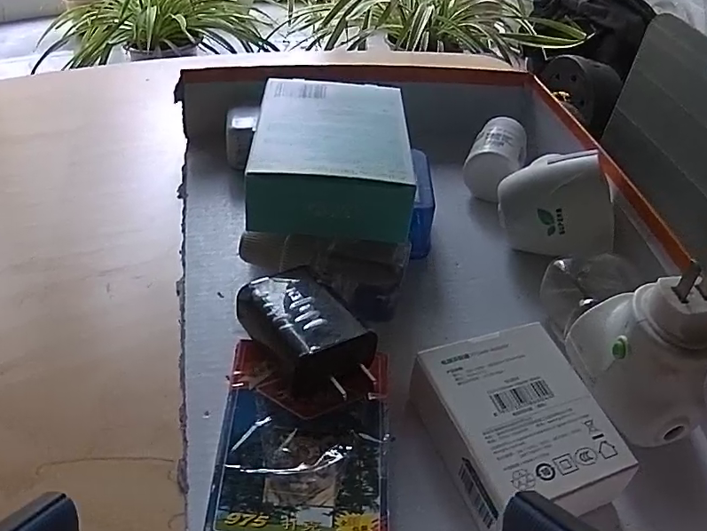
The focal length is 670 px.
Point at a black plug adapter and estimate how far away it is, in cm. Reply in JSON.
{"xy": [305, 328], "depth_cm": 22.3}
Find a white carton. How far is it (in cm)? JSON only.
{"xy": [527, 425], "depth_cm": 21.3}
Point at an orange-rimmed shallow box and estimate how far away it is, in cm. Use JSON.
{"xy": [461, 291], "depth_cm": 29.5}
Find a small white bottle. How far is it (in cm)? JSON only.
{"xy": [493, 154], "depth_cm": 32.9}
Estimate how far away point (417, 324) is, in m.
0.280
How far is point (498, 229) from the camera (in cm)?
33.0
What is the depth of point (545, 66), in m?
1.191
